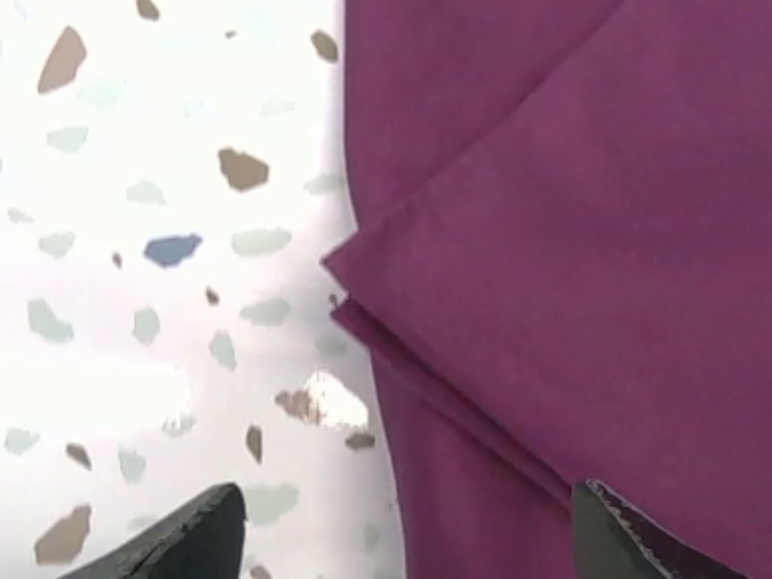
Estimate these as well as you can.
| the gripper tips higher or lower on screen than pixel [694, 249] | lower |
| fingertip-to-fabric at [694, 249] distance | 19.5 cm |
